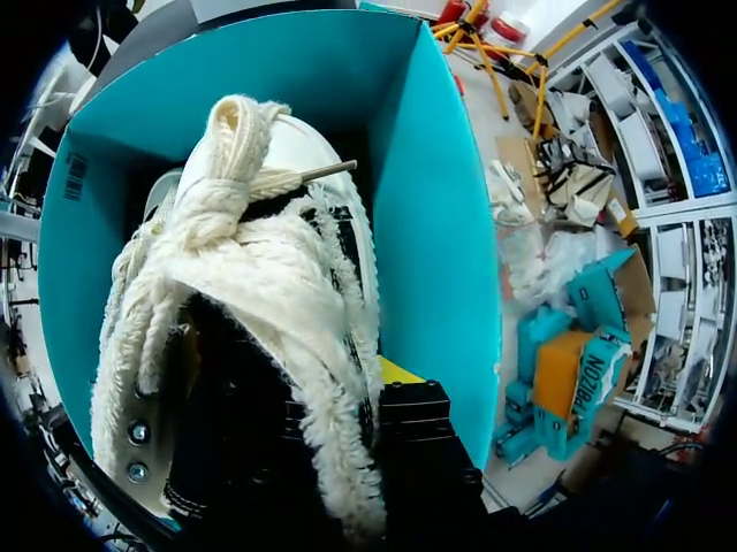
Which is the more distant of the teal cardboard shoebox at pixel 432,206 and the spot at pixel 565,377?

the spot at pixel 565,377

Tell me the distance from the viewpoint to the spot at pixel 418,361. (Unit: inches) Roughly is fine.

6 inches

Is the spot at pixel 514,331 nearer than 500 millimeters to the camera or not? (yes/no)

no

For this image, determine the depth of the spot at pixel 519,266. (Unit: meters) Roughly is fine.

1.03 meters

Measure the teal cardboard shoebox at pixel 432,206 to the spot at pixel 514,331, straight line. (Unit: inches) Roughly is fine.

50 inches

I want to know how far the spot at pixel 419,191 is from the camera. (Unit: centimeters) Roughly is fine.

14 centimeters

